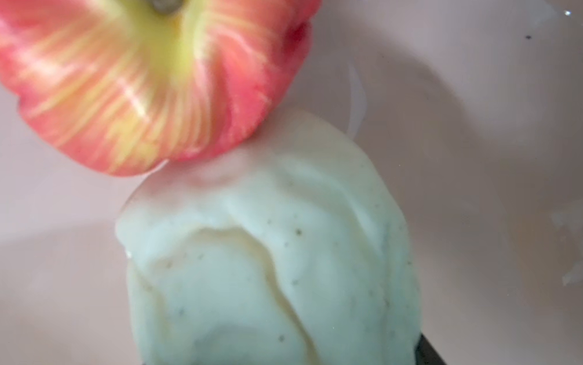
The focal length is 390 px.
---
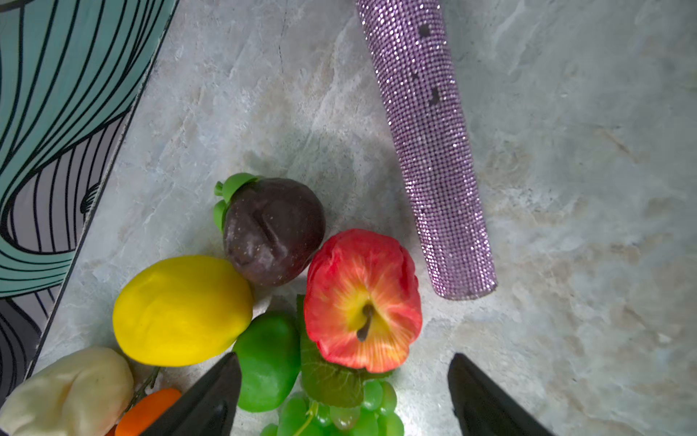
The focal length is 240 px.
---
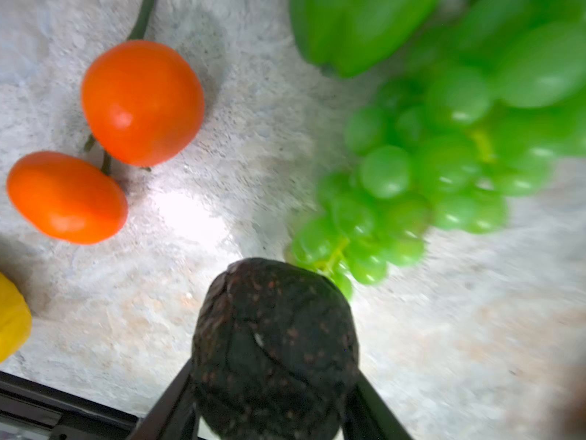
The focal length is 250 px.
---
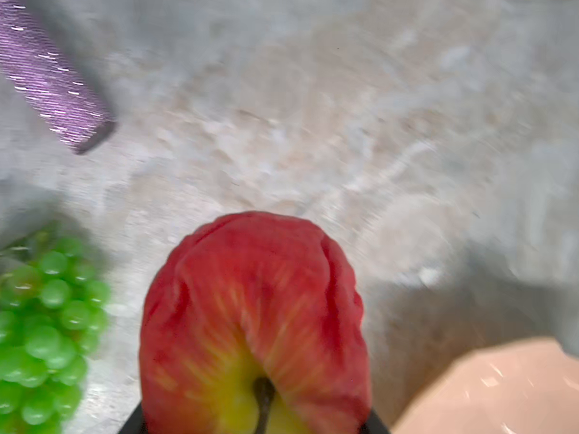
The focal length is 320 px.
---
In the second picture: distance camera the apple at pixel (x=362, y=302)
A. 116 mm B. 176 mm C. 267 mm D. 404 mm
A
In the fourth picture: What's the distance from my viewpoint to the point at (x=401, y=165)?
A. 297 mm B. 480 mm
A
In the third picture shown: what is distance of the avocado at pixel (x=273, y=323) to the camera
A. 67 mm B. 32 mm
A
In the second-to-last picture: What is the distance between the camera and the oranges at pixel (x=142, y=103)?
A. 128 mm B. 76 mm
B
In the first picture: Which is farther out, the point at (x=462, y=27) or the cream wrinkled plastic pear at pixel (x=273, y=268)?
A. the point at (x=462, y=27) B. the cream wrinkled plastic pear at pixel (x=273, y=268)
A
